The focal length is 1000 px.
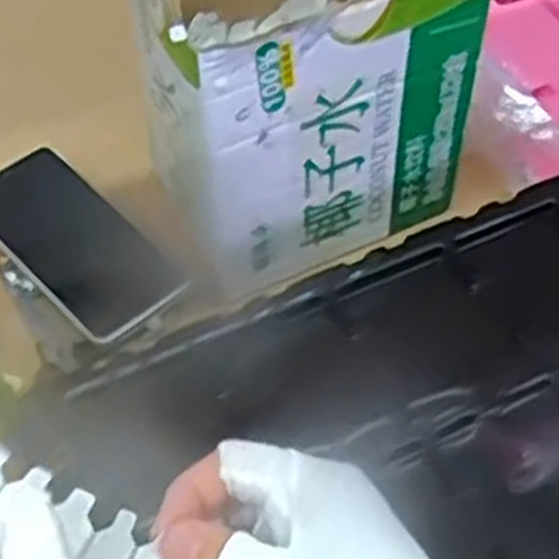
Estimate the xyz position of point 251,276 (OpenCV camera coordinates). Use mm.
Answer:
(-18, -2, 628)

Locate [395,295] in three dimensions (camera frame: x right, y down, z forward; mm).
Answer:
(67, 9, 580)

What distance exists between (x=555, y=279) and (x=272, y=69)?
213mm

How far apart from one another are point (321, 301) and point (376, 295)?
0.106ft

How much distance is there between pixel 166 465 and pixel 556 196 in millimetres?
292

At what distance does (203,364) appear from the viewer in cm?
54.9

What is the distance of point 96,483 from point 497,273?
0.26 metres

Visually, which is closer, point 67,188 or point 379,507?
point 379,507

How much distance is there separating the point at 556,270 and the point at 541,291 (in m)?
0.02

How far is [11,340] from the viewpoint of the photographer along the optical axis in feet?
2.10

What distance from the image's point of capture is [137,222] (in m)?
0.69

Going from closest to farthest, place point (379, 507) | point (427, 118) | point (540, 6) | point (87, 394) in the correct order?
point (379, 507) → point (87, 394) → point (427, 118) → point (540, 6)

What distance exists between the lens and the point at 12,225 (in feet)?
2.21

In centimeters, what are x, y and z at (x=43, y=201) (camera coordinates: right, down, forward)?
(-16.1, -5.3, 68.5)

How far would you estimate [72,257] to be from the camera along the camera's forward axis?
2.189 ft

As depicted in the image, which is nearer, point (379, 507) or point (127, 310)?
point (379, 507)

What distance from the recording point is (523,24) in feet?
2.57

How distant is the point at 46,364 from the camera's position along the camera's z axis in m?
0.62

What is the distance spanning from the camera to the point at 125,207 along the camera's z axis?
0.70 meters

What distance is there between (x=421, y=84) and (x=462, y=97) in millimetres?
40

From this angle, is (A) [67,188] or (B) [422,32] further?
(A) [67,188]

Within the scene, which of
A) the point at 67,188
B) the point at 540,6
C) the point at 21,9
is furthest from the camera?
the point at 21,9

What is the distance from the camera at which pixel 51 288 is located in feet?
2.13
